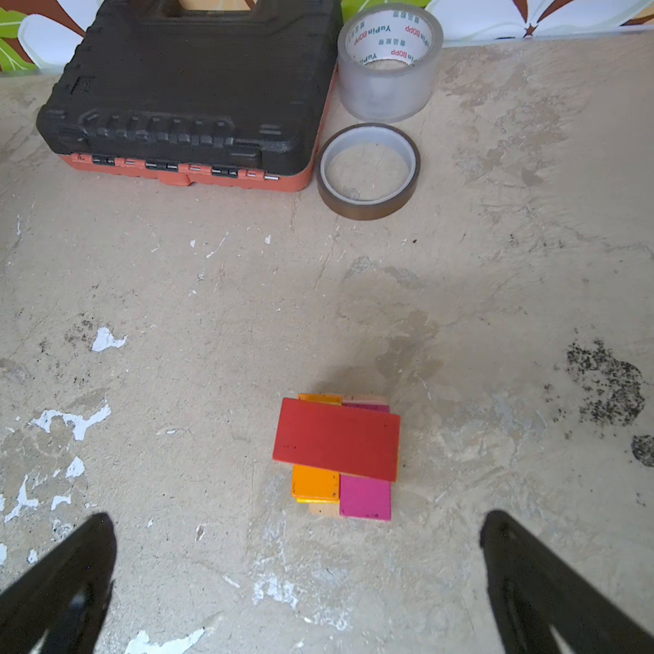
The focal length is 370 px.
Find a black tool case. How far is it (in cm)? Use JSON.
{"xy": [192, 96], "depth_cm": 32.6}
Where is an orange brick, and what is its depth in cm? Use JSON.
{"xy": [315, 482], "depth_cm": 21.8}
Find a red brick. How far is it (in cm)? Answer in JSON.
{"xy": [333, 429], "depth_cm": 18.6}
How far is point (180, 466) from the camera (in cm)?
27.4
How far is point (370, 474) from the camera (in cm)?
17.7
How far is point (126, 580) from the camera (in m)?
0.253
